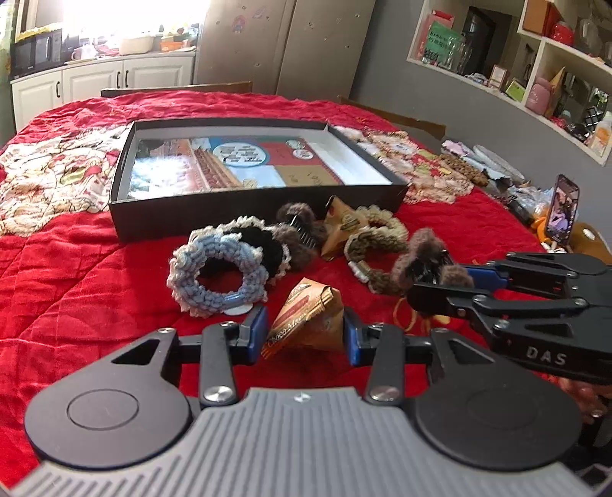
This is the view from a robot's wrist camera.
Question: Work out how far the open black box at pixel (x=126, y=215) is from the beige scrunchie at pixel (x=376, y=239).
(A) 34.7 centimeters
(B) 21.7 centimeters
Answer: B

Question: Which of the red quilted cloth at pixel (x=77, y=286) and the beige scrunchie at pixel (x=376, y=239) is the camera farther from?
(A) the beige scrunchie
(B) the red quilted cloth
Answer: A

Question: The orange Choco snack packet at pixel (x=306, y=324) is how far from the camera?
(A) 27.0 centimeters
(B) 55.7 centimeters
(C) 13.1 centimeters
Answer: C

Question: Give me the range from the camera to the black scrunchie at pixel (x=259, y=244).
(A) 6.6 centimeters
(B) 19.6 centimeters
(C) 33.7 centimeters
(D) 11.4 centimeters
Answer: B

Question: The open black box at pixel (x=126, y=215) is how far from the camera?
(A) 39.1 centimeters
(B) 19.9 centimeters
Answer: B

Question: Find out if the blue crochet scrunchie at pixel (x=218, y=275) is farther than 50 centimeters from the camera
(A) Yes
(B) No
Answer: B

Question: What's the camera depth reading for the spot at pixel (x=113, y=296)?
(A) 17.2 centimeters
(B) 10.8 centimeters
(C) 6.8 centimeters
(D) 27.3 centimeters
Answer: A

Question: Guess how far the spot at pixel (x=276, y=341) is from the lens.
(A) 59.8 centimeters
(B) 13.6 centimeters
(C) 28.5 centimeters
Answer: B

